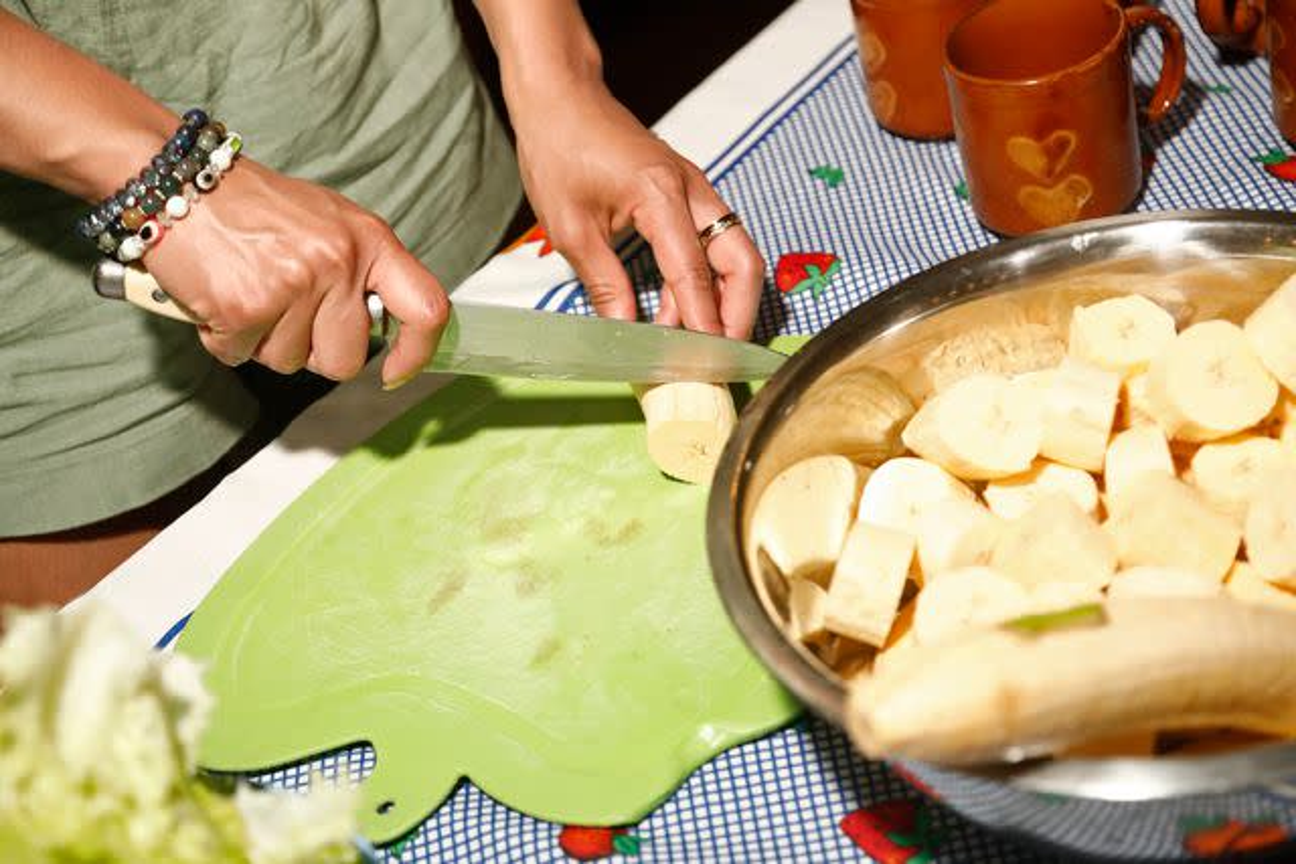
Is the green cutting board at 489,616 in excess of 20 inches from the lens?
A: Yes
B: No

A: Yes

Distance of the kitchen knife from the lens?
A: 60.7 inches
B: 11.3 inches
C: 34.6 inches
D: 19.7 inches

C: 34.6 inches

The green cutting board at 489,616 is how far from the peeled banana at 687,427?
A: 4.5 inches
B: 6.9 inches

A: 4.5 inches

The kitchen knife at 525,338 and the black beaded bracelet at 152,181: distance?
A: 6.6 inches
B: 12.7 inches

A: 6.6 inches

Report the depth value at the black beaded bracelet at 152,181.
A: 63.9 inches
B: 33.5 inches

B: 33.5 inches

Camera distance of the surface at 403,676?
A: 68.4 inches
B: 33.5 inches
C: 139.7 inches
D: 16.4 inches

B: 33.5 inches

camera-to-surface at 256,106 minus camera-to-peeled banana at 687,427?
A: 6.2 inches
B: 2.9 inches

A: 6.2 inches

